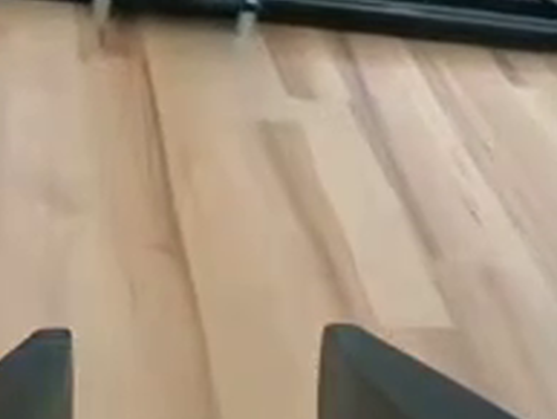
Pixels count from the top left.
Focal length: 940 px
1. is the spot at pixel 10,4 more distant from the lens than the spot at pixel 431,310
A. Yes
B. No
A
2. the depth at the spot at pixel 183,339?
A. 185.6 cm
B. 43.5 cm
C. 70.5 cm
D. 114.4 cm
B
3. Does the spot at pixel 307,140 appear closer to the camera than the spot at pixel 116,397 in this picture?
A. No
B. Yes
A
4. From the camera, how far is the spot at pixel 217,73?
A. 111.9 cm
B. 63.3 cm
B
